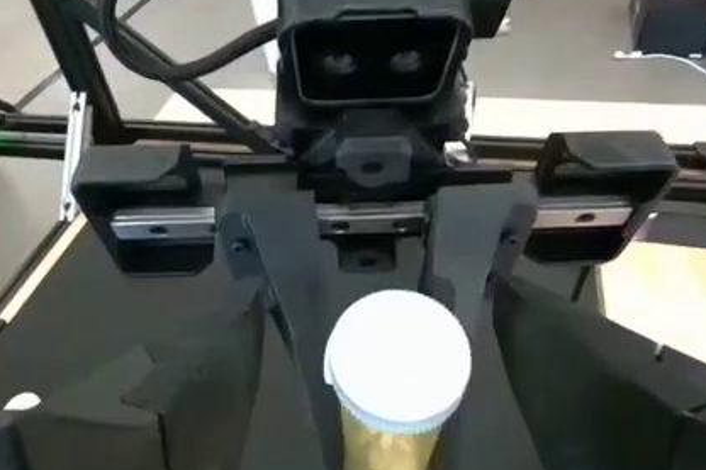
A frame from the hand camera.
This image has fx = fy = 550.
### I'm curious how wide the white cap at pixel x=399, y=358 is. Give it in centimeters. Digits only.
2.6

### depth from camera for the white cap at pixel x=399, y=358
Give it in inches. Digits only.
4.1

